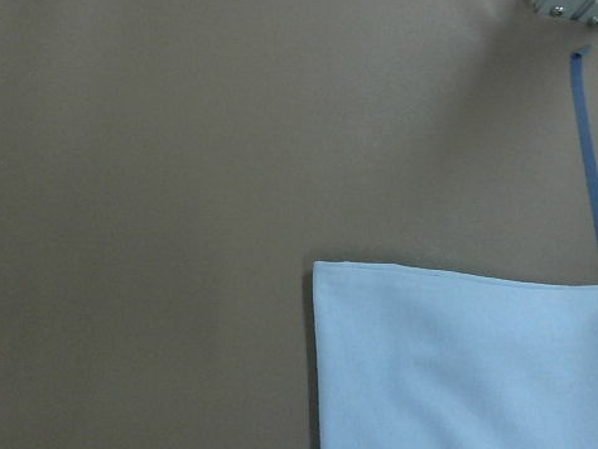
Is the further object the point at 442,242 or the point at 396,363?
the point at 442,242

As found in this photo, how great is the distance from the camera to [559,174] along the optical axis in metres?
0.36

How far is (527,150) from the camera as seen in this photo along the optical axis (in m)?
0.36

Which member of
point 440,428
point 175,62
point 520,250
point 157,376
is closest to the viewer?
point 157,376

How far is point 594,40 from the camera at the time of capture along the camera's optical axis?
0.42 metres

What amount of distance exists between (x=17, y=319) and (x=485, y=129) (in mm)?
275

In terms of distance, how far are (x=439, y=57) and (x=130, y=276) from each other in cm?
23.2

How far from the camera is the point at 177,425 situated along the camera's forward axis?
25.6cm

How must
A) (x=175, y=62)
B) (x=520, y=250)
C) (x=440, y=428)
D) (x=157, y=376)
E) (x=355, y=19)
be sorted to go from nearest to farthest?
(x=157, y=376) → (x=440, y=428) → (x=175, y=62) → (x=520, y=250) → (x=355, y=19)

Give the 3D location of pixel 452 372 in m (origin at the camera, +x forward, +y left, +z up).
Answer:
(0.298, -0.078, -0.076)

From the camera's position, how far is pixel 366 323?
0.29 m

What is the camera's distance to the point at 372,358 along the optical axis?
289mm

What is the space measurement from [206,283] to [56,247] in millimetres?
68

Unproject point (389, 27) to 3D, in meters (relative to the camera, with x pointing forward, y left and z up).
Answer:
(0.364, -0.057, 0.124)

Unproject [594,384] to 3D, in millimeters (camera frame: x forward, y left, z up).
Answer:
(318, -162, -88)

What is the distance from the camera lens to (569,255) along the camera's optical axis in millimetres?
345

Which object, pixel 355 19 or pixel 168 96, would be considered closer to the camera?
pixel 168 96

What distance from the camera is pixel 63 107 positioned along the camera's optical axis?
0.942 feet

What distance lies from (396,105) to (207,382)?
19.1cm

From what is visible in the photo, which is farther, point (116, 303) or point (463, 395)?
point (463, 395)

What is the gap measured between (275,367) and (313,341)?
23mm

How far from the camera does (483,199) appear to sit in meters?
0.34

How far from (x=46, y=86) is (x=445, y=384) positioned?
0.807 feet
